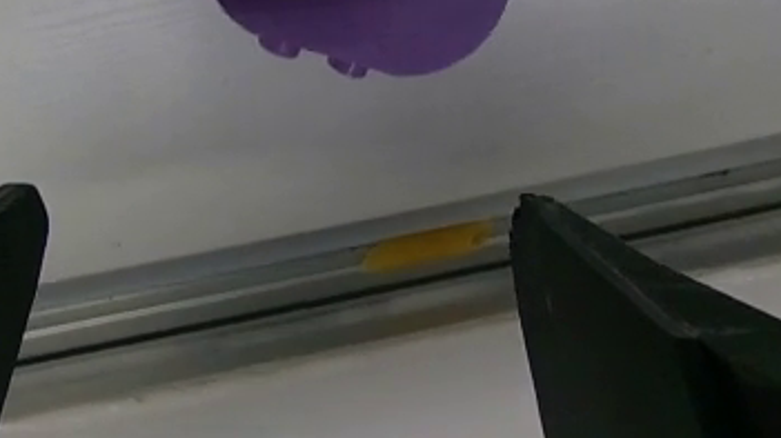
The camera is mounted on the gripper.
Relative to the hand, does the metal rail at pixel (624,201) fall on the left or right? The answer is right.
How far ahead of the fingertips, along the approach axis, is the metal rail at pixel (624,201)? 6.2 centimeters along the approach axis.
